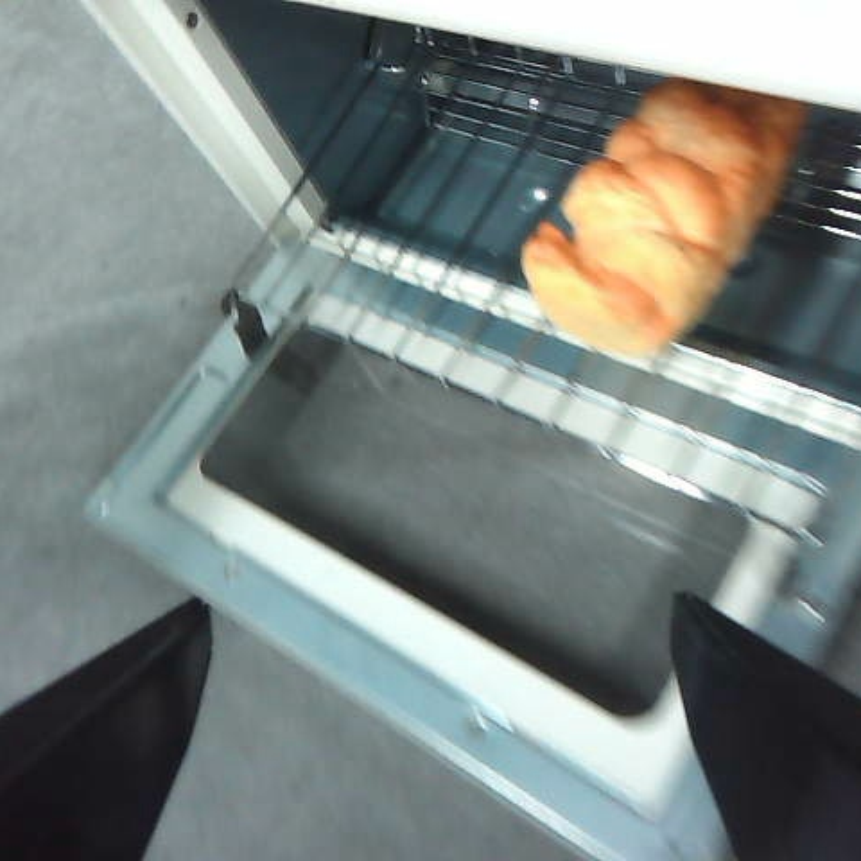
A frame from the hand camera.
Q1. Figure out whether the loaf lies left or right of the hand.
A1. right

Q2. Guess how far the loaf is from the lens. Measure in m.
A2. 0.25

